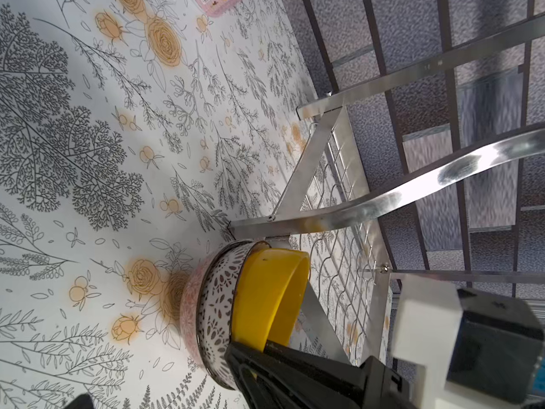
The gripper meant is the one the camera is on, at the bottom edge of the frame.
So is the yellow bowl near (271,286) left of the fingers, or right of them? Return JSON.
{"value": "right"}

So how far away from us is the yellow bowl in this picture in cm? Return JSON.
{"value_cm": 18.9}

